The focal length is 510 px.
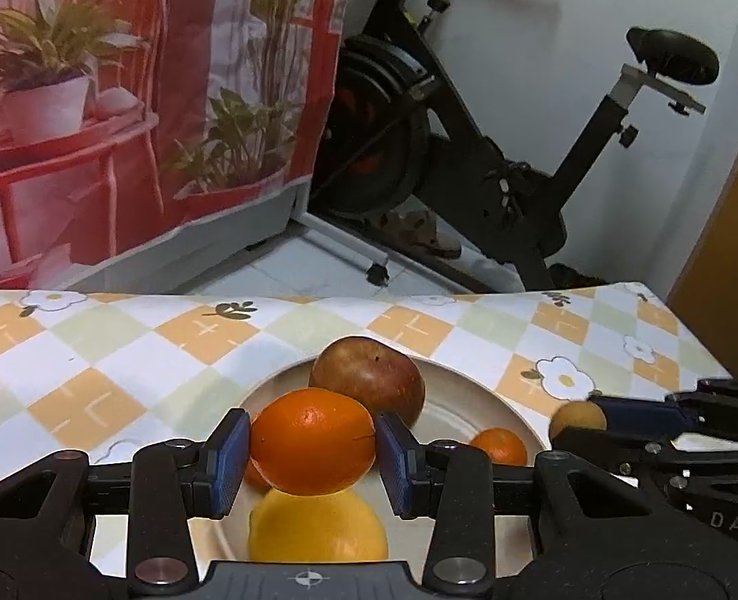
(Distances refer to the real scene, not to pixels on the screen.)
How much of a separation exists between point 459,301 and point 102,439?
320 mm

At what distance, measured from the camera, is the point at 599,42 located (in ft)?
3.601

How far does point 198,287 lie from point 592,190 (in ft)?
3.505

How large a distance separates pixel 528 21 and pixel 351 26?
0.478 m

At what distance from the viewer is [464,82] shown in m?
1.338

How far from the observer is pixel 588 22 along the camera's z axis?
1.088 meters

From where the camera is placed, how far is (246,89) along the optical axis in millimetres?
912

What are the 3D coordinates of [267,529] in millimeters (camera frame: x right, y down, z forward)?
(-40, 94, 190)

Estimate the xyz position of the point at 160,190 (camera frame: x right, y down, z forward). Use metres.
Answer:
(-0.376, -0.201, 0.852)

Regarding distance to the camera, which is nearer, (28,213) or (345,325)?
(345,325)

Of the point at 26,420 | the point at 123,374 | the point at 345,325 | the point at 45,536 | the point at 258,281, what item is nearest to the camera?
the point at 45,536

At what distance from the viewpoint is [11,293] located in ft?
1.088

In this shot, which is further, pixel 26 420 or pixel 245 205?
pixel 245 205

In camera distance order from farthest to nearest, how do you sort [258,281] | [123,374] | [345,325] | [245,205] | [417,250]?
1. [417,250]
2. [258,281]
3. [245,205]
4. [345,325]
5. [123,374]

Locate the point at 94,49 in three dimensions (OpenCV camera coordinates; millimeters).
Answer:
(-385, -366, 587)

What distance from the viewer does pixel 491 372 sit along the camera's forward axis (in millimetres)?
376

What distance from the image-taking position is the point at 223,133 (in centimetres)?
92.5

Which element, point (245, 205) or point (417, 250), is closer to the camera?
point (245, 205)

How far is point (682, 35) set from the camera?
2.348 feet

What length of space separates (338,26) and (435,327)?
904 mm

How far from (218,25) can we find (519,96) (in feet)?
2.775

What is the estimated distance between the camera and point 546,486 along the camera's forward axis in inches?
3.38

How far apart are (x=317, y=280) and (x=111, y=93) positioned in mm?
718
